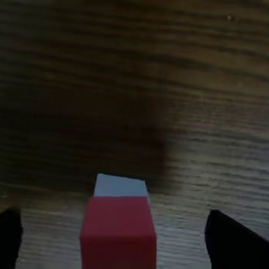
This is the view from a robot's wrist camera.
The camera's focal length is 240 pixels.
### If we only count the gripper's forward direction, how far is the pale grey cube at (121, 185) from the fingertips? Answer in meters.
0.027 meters.

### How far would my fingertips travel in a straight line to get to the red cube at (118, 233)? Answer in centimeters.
1.7 centimeters.

